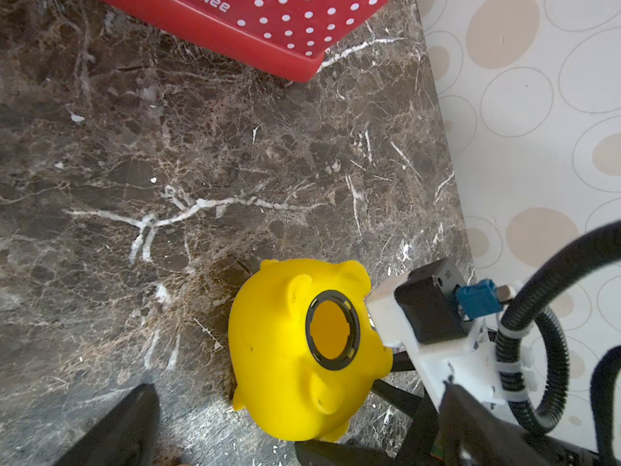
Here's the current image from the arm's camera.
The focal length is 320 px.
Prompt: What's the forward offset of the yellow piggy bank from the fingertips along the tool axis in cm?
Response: 7.1 centimetres

